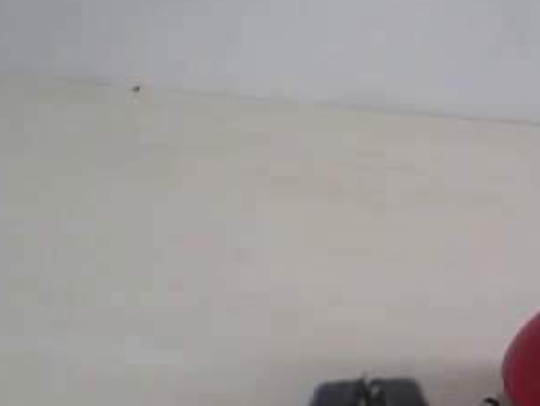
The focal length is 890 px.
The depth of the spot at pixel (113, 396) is 42.1 cm.
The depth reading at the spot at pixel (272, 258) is 52.2 cm.
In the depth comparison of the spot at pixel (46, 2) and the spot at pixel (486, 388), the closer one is the spot at pixel (486, 388).
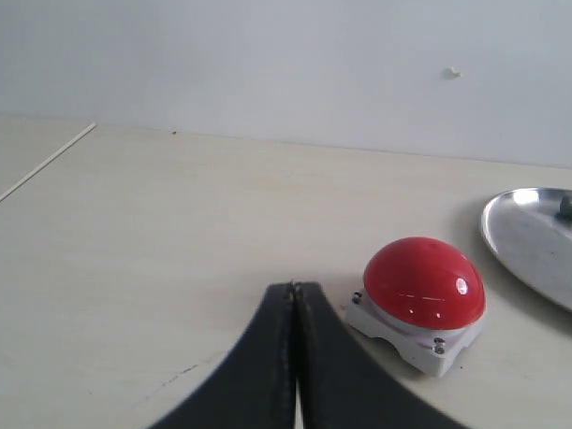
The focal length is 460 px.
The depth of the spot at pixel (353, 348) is 8.5 cm.
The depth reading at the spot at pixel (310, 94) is 66.2 cm.
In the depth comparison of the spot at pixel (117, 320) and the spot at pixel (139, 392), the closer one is the spot at pixel (139, 392).
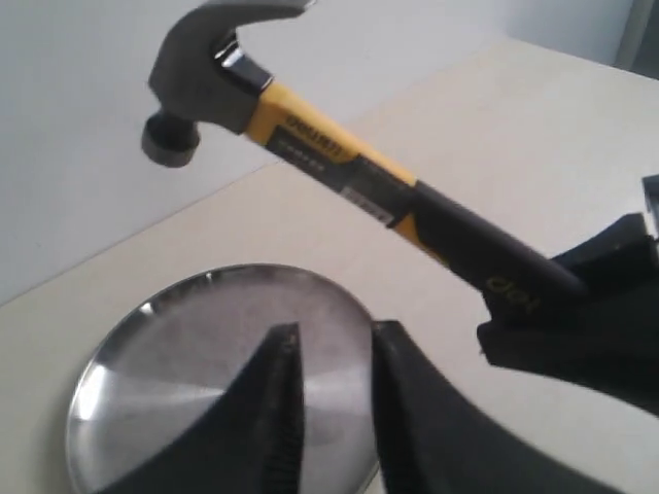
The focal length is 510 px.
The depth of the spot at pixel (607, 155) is 62.3 cm.
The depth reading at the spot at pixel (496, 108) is 72.7 cm.
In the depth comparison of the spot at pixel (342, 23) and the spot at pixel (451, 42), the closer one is the spot at pixel (342, 23).
